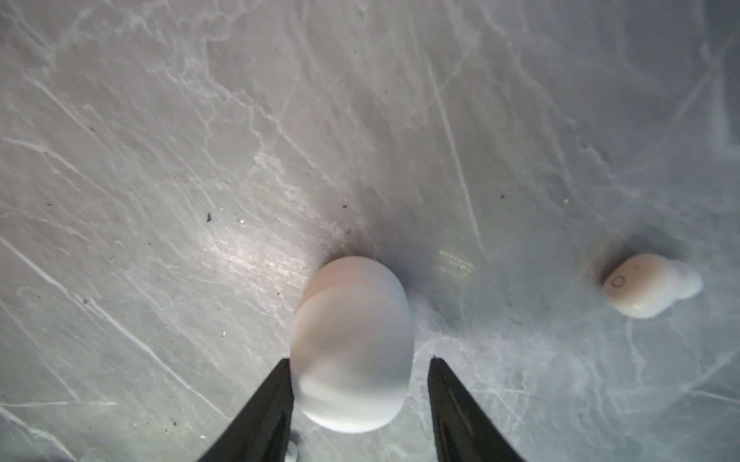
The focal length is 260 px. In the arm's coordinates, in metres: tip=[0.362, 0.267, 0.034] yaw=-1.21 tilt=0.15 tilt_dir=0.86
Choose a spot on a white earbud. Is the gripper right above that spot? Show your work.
White earbud: pixel (648, 286)
Where the gripper would land: (358, 371)
Error right in the image ≈ 0.095 m
Error up in the image ≈ 0.033 m
Image right, in the arm's axes = (cos(yaw), sin(yaw)) = (cos(-1.21), sin(-1.21)) = (0.353, -0.936)
Image up, in the arm's axes = (-sin(yaw), cos(yaw)) = (0.936, 0.353)
Move = error right × image right + error up × image up = 0.095 × (0.353, -0.936) + 0.033 × (0.936, 0.353) = (0.064, -0.077) m
Goal = tip + move = (0.362, 0.267) + (0.064, -0.077) = (0.426, 0.190) m
Length of the move = √(0.064² + (-0.077)²) = 0.100 m
Lined up (within 0.02 m)? 0.100 ≥ 0.02, so no
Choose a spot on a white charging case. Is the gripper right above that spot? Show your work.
White charging case: pixel (352, 347)
Where the gripper would land: (358, 371)
Error right in the image ≈ -0.002 m
Error up in the image ≈ 0.021 m
Image right, in the arm's axes = (cos(yaw), sin(yaw)) = (cos(-1.21), sin(-1.21)) = (0.353, -0.936)
Image up, in the arm's axes = (-sin(yaw), cos(yaw)) = (0.936, 0.353)
Move = error right × image right + error up × image up = -0.002 × (0.353, -0.936) + 0.021 × (0.936, 0.353) = (0.019, 0.009) m
Goal = tip + move = (0.362, 0.267) + (0.019, 0.009) = (0.381, 0.276) m
Length of the move = √(0.019² + 0.009²) = 0.021 m
Lined up (within 0.02 m)? 0.021 ≥ 0.02, so no
